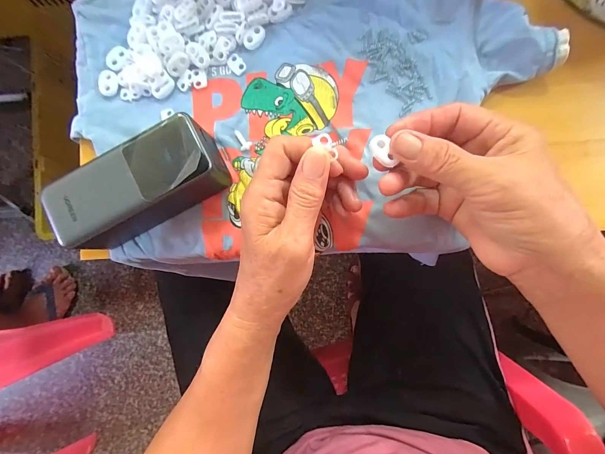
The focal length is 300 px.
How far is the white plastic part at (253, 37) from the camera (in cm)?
26.9
